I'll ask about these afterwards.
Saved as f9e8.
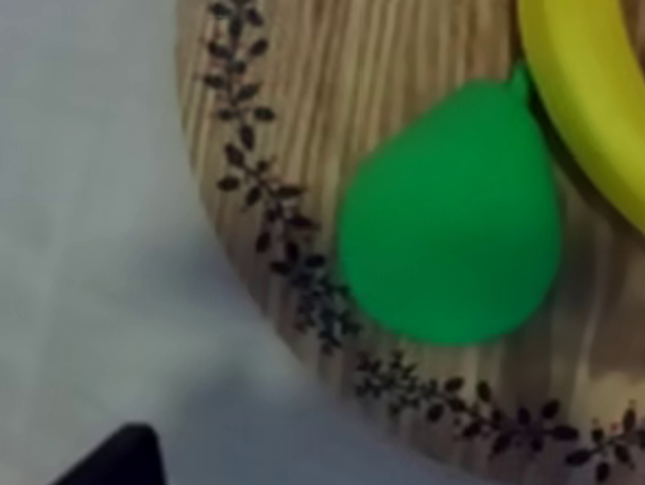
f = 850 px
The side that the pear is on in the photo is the right.
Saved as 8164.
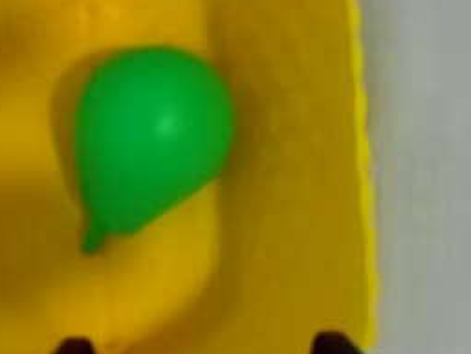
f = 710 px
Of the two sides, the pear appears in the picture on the left.
